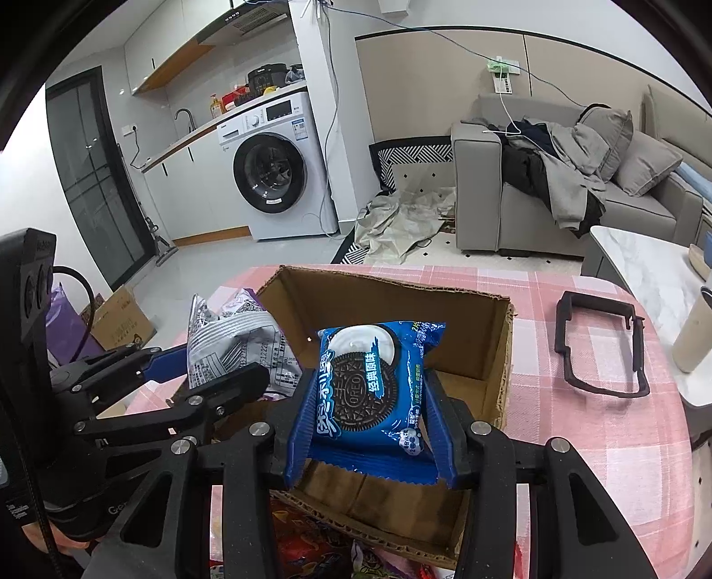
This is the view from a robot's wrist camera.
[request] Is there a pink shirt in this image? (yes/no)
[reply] no
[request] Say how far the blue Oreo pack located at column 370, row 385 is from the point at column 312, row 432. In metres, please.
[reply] 0.03 m
